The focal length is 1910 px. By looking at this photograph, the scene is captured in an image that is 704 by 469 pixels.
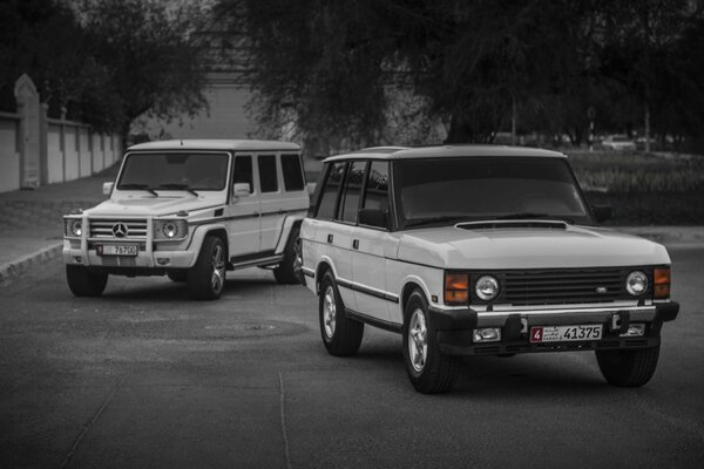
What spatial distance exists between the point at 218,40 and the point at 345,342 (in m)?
31.5

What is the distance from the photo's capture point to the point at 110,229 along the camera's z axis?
69.9 feet

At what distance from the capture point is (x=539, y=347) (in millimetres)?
12287

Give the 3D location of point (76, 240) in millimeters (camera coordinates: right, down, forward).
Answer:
(-3084, 72, 21463)

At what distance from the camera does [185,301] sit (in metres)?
21.5

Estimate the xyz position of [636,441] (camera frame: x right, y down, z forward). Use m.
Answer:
(1.57, 1.14, 10.58)

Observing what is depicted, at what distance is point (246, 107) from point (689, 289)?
26.3m

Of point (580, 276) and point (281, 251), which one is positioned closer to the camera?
point (580, 276)

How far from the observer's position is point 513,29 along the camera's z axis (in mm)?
38966

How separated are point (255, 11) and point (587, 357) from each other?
29624 millimetres

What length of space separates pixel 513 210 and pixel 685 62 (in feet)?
106

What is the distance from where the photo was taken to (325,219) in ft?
52.8

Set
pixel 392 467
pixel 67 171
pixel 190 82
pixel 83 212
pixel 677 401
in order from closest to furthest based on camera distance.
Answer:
1. pixel 392 467
2. pixel 677 401
3. pixel 83 212
4. pixel 190 82
5. pixel 67 171

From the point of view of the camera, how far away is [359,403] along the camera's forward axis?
40.5 ft

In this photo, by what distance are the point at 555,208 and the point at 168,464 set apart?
516 cm

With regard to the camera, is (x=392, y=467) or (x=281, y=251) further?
(x=281, y=251)

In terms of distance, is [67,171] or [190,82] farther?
[67,171]

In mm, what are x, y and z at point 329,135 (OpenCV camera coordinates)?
(-550, -2381, 45996)

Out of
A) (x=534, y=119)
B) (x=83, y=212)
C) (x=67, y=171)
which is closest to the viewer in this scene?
(x=83, y=212)

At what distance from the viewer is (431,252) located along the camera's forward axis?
41.3 ft

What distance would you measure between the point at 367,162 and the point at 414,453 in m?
5.16

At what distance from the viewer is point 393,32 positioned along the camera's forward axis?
1690 inches

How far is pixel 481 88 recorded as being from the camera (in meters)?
40.3
